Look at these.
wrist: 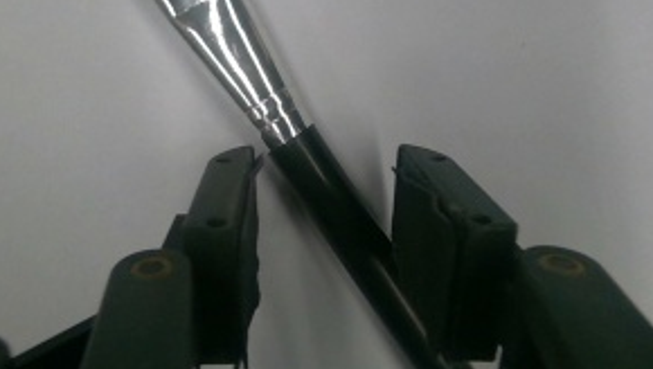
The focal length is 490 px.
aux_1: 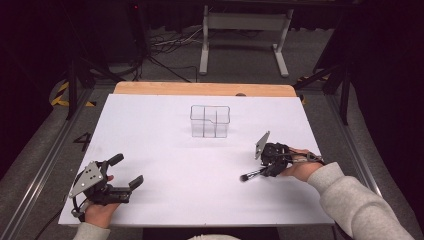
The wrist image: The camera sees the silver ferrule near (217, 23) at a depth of 0.102 meters.
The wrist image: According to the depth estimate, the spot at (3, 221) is 0.111 meters from the camera.
